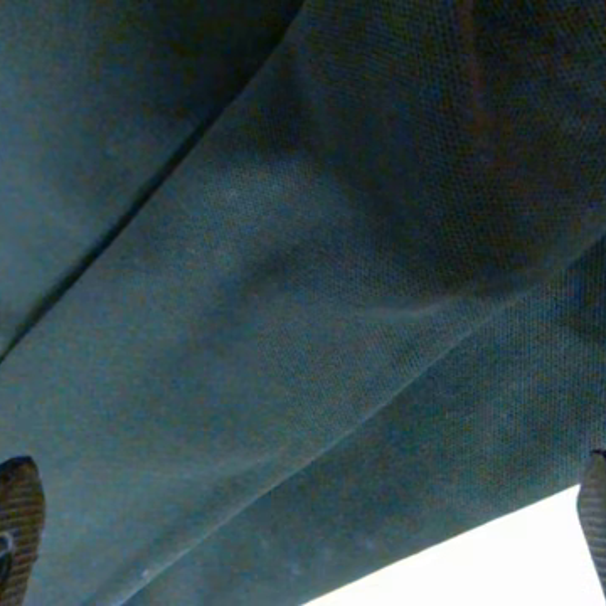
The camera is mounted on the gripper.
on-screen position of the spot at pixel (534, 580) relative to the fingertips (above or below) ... below
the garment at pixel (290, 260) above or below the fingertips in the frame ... above
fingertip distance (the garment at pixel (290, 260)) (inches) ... 2.5
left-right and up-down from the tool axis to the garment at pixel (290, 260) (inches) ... left 0.2, then up 0.9
